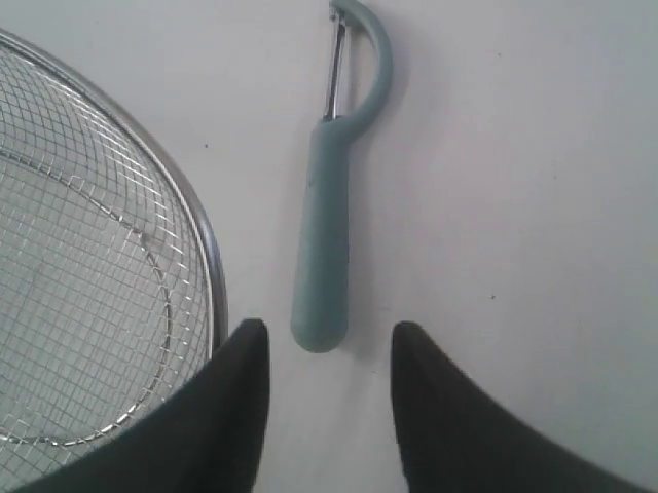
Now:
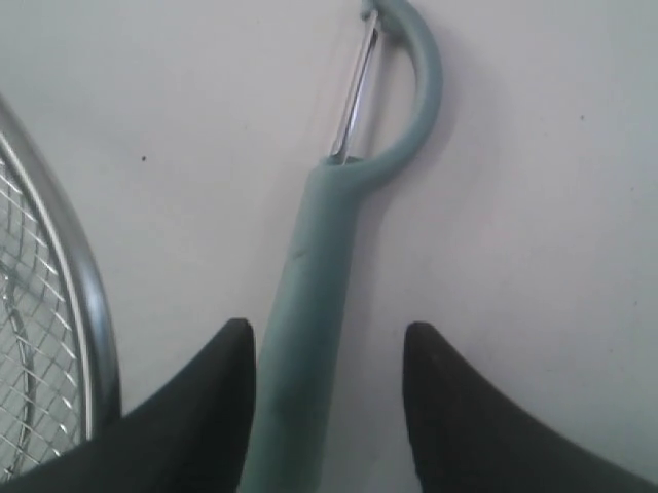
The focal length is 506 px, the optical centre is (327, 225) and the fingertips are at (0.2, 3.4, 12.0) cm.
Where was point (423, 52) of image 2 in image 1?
[375, 35]
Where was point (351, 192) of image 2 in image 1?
[340, 137]
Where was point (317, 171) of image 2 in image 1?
[316, 128]
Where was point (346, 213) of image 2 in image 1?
[339, 152]
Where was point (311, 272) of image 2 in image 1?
[322, 195]
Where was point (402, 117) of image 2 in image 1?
[369, 82]
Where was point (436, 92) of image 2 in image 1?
[388, 61]
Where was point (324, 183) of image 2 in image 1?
[321, 135]
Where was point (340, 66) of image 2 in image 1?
[322, 55]
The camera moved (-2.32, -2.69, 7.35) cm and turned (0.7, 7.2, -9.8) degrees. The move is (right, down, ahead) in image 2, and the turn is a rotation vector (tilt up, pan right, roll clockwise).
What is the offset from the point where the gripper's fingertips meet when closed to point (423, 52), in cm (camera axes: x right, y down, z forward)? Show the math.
Match in image 1: (375, 35)
Lens distortion: small
Corrected for the turn = (375, 35) rotated by (-0.7, -7.2, 9.8) degrees = (342, 49)
Disparity in x = 342 - 423 = -81 px
Pixels from centre = 342 - 327 = 15 px
Depth = (focal length * move right - pixels from centre * move ahead) / disparity = (506 * (-2.32) - 15 * 7.35) / (-81) = (-1173.92 - 110.25) / (-81) = -1284.17 / (-81) = 15.9 cm
Right of the camera = (x - centre x) * depth / focal length = (423 - 327) * 15.9 / 506 = 3.0 cm
Down from the camera = (y - centre y) * depth / focal length = (52 - 225) * 15.9 / 506 = -5.4 cm
From the fingertips = (right, down, depth) - fingertips = (3.0, -5.4, 15.9) - (0.2, 3.4, 12.0) = (2.8, -8.8, 3.9) cm
Between the fingers? no
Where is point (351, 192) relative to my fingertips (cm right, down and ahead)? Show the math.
Match in image 1: (340, 137)
Lens distortion: small
Corrected for the turn = (340, 137) rotated by (-0.7, -7.2, 9.8) degrees = (291, 141)
Disparity in x = 291 - 351 = -60 px
Pixels from centre = 291 - 327 = -36 px
Depth = (focal length * move right - pixels from centre * move ahead) / disparity = (506 * (-2.32) - (-36) * 7.35) / (-60) = (-1173.92 - (-264.6)) / (-60) = -909.32 / (-60) = 15.2 cm
Right of the camera = (x - centre x) * depth / focal length = (351 - 327) * 15.2 / 506 = 0.7 cm
Down from the camera = (y - centre y) * depth / focal length = (192 - 225) * 15.2 / 506 = -1.0 cm
From the fingertips = (right, down, depth) - fingertips = (0.7, -1.0, 15.2) - (0.2, 3.4, 12.0) = (0.5, -4.4, 3.2) cm
Between the fingers? no
